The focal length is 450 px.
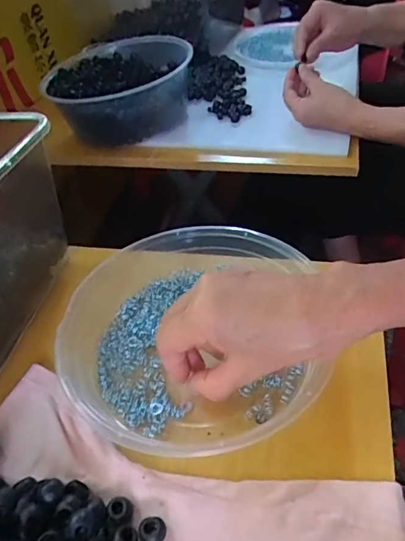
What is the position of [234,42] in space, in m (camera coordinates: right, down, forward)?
(0.060, -0.431, 0.855)

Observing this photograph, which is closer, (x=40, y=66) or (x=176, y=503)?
(x=176, y=503)

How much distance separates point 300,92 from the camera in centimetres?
65.6

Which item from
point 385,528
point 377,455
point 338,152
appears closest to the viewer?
point 385,528

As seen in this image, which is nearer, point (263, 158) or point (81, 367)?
point (81, 367)

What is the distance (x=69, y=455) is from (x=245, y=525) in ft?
0.406

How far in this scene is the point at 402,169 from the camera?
601 millimetres

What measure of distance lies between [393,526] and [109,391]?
20.2 cm

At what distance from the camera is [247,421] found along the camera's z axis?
1.026ft

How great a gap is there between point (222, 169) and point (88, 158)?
8.28 inches

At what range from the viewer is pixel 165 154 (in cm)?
66.8

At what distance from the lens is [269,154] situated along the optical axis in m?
0.651

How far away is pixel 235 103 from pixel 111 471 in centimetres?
60.4

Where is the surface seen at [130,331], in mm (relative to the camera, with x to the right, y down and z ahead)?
(-59, 50, 370)

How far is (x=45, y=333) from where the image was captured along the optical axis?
0.409 m

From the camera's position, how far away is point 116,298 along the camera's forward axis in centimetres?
40.5

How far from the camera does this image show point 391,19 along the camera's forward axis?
2.312 feet

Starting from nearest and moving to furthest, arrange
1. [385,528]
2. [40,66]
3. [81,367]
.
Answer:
[385,528] < [81,367] < [40,66]

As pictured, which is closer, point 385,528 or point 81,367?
point 385,528

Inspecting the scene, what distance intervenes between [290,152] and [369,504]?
481 mm

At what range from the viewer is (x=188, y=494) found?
0.278 m

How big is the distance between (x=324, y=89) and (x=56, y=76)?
39.2 cm

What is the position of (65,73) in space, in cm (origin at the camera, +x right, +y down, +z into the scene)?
(-20.4, -29.4, 68.0)
